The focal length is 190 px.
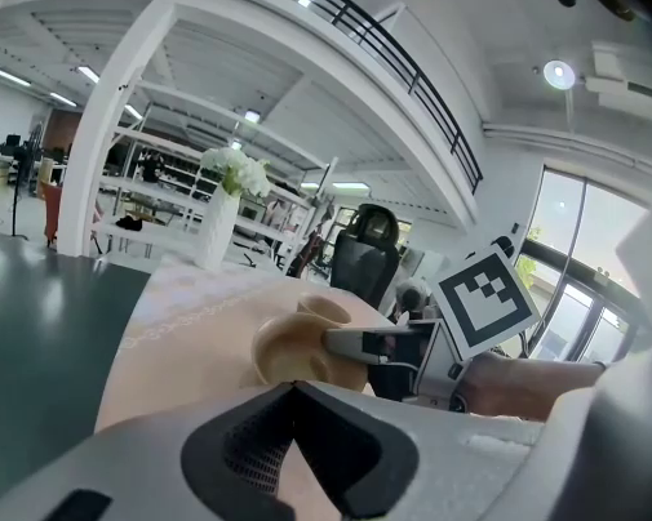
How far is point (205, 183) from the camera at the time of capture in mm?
4711

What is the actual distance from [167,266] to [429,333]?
0.432 m

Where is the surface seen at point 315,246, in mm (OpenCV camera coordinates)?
(-133, -179, 2569)

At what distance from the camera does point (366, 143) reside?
9.620 ft

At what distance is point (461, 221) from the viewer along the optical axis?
326.0cm

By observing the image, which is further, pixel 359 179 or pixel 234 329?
pixel 359 179

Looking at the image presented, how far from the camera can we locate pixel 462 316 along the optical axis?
0.398ft

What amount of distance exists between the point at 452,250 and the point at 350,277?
3550 mm

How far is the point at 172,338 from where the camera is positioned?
16.9cm

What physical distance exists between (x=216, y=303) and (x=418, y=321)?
0.292m

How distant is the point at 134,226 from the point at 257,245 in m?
1.381

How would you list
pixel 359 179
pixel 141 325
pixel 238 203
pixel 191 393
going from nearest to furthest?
pixel 191 393 < pixel 141 325 < pixel 238 203 < pixel 359 179

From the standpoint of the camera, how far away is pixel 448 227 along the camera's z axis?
3816 millimetres

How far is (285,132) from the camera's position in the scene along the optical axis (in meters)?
3.368

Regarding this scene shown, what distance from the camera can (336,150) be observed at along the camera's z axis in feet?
11.521

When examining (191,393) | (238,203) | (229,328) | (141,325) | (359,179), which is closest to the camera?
(191,393)

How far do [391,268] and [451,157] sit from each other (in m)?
2.727

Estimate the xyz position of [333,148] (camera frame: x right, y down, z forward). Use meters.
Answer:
(0.191, -2.091, 3.500)

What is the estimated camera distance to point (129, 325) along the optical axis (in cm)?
14.5

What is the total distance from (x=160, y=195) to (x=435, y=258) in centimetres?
424.6

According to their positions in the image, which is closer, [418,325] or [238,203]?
[418,325]

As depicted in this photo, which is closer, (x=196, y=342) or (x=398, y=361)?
(x=398, y=361)

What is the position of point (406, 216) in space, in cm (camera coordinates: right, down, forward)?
(189.0, -106.0, 457.5)
